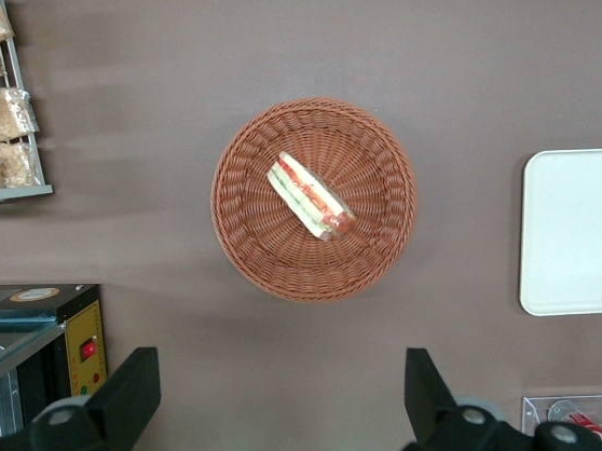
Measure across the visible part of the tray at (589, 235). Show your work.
Physical size ≈ 25.1 cm
Opposite edges: (589, 150), (589, 312)
Size in the image = 312 - 150 = 162 px
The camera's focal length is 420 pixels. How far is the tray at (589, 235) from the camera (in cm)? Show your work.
Depth = focal length × physical size / size in the image = 420 × 25.1 / 162 = 65.1 cm
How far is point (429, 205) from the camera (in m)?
0.628
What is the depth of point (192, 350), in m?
0.656
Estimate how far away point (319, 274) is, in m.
0.608
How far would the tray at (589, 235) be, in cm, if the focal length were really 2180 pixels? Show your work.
Depth = focal length × physical size / size in the image = 2180 × 25.1 / 162 = 337.8 cm
